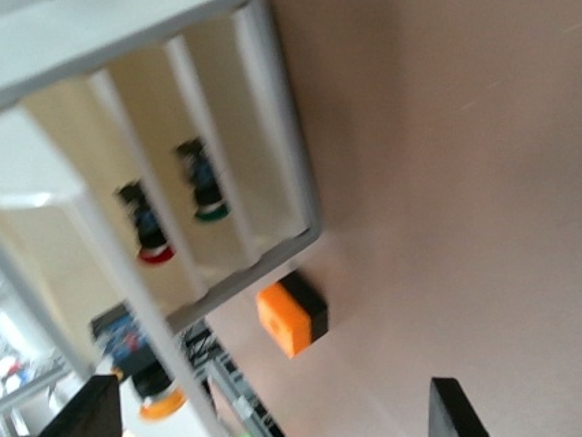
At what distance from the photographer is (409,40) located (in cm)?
34.2

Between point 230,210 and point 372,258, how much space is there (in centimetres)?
15.0

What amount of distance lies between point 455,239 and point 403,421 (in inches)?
14.43

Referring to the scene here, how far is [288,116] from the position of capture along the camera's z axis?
20.23 inches

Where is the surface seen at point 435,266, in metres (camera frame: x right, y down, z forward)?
(0.123, 0.041, 0.447)

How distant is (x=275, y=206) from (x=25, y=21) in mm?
326

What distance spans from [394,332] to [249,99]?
11.46 inches

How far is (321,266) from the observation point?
2.146 ft

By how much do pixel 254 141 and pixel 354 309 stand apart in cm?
23.6

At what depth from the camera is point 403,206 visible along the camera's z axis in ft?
1.45

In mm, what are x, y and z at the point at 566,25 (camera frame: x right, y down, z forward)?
(134, -94, 249)

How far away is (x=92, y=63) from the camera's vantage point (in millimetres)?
393

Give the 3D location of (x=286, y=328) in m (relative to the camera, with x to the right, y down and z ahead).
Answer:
(-0.006, 0.143, 0.695)

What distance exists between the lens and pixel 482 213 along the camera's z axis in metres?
0.36

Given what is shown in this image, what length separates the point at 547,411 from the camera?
0.41 m

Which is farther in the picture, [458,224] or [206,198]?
[206,198]

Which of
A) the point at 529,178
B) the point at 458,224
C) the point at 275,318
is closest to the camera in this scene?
the point at 529,178

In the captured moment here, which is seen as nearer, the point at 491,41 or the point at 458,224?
the point at 491,41

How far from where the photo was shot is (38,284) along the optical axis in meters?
0.47

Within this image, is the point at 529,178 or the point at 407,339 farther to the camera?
the point at 407,339

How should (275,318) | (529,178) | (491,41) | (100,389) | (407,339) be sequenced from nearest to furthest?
(100,389) < (491,41) < (529,178) < (407,339) < (275,318)

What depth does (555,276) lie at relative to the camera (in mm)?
337

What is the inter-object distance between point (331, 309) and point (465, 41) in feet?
1.49
